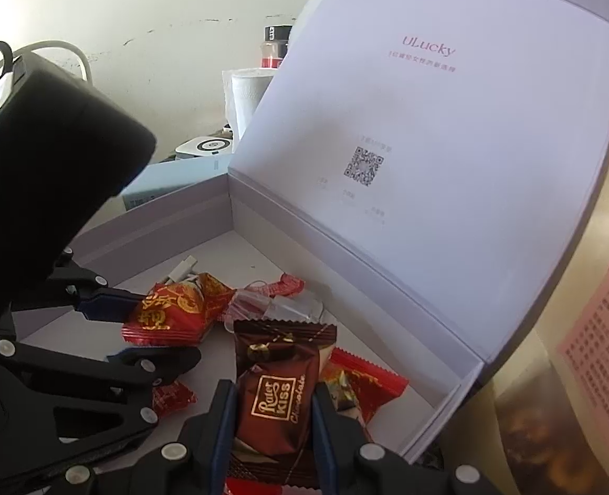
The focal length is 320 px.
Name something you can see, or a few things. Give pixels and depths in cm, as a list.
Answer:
- brown chocolate packet (277, 393): 10.8 cm

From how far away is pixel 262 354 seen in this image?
11.9cm

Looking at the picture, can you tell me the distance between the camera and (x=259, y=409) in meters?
0.105

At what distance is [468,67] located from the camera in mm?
140

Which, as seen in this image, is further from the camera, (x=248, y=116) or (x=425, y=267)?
(x=248, y=116)

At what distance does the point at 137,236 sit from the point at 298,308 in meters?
0.129

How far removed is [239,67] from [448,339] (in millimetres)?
456

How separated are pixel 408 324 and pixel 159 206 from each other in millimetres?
183

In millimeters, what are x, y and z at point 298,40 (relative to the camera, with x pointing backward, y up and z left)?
(-216, 164, -1)

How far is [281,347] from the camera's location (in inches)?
4.70

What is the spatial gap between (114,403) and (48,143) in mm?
89

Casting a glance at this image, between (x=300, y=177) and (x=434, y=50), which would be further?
(x=300, y=177)

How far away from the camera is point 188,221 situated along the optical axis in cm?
24.1

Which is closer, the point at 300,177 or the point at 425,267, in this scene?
the point at 425,267

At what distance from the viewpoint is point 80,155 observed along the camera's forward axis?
0.124 ft

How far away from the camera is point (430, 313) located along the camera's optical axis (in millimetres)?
146

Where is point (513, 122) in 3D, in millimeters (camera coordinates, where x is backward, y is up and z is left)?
(-126, 65, -102)

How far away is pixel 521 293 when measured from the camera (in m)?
0.119
